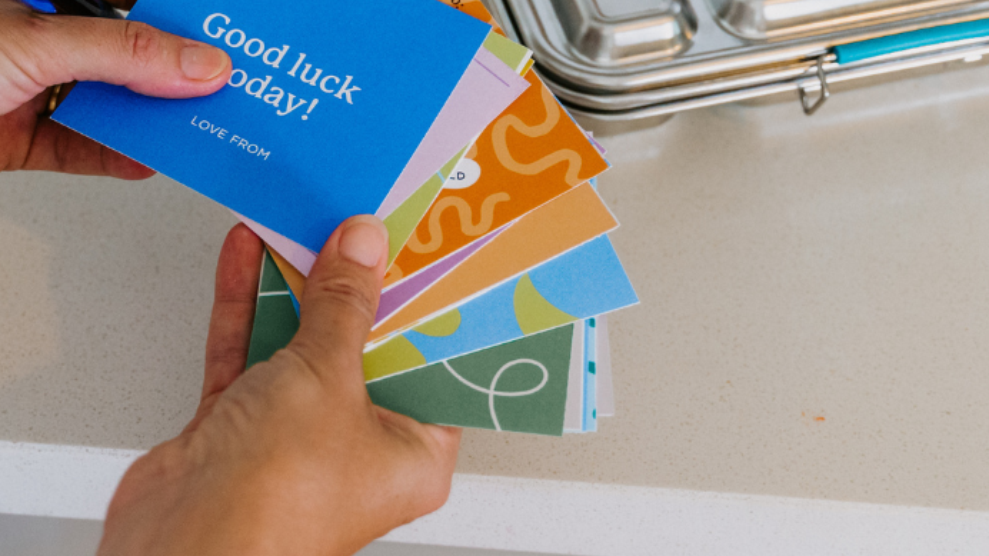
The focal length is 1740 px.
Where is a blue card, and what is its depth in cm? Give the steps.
Location: (286, 73)
Edge pixels: (77, 86), (458, 76)
Apparent size = √((458 − 77)² + (86 − 76)²) = 381 px
Physical size ≈ 12.9 cm
Distance from the camera = focal length × physical size / apparent size = 1740 × 12.9 / 381 = 58.9 cm
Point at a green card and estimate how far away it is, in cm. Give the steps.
Location: (450, 382)
Edge pixels: (253, 326), (578, 405)
Apparent size = √((578 − 253)² + (405 − 326)²) = 334 px
Physical size ≈ 10.6 cm
Distance from the camera = focal length × physical size / apparent size = 1740 × 10.6 / 334 = 55.2 cm
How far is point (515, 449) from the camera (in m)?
0.568
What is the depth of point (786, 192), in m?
0.625
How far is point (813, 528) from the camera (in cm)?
55.7
